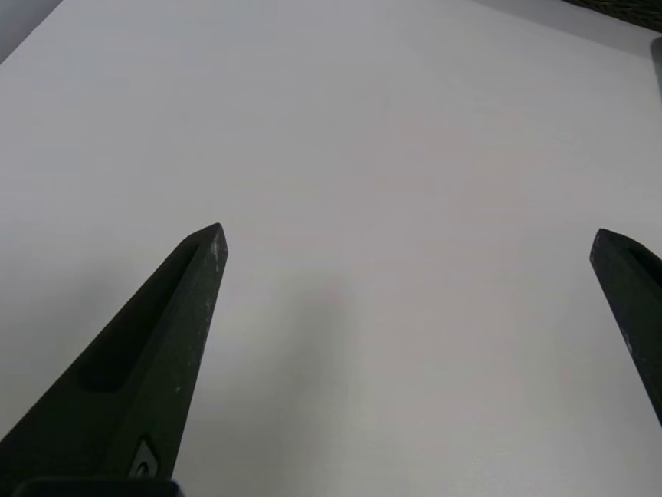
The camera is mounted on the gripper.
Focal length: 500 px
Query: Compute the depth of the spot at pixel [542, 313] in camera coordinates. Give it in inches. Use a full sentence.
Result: The spot at pixel [542, 313] lies at roughly 9.6 in from the camera.
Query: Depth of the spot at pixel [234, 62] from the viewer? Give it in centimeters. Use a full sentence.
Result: Along the camera's viewing axis, the spot at pixel [234, 62] is 31.1 cm out.
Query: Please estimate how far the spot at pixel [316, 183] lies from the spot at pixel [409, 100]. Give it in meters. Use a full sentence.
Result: The vector from the spot at pixel [316, 183] to the spot at pixel [409, 100] has a length of 0.095 m.
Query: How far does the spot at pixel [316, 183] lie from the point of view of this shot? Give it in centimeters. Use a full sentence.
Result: Relative to the camera, the spot at pixel [316, 183] sits at a depth of 26.9 cm.
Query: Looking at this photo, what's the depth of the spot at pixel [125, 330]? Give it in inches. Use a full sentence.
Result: The camera is separated from the spot at pixel [125, 330] by 3.5 in.
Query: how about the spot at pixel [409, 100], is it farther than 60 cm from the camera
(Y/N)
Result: N
